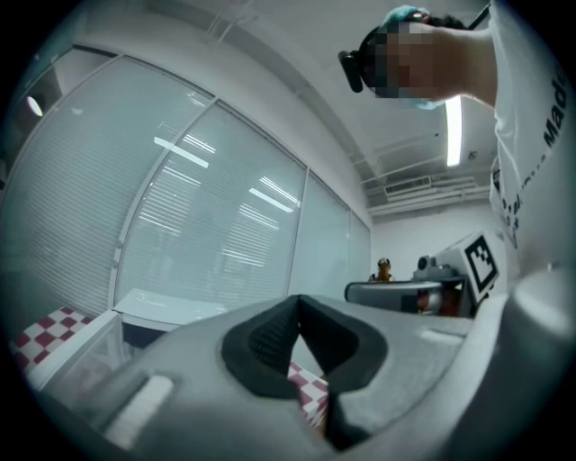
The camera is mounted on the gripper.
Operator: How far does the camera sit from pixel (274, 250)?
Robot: 43.2 inches
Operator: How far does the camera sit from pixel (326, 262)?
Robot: 61.9 inches
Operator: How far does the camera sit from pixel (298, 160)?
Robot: 56.8 inches
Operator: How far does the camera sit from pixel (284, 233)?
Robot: 47.1 inches
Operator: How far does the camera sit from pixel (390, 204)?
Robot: 104.3 inches
